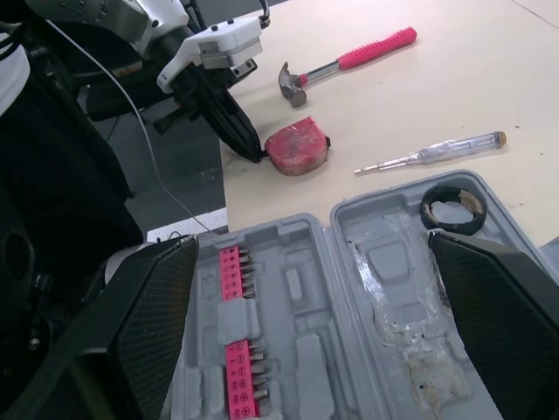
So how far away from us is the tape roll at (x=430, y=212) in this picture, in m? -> ~0.261 m
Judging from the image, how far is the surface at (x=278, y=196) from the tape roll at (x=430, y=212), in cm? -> ~13.4 cm
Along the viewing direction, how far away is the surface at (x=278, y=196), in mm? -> ~325 mm
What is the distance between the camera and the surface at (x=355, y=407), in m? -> ~0.195 m
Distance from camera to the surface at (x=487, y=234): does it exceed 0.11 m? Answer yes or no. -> yes
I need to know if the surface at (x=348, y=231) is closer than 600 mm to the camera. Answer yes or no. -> yes
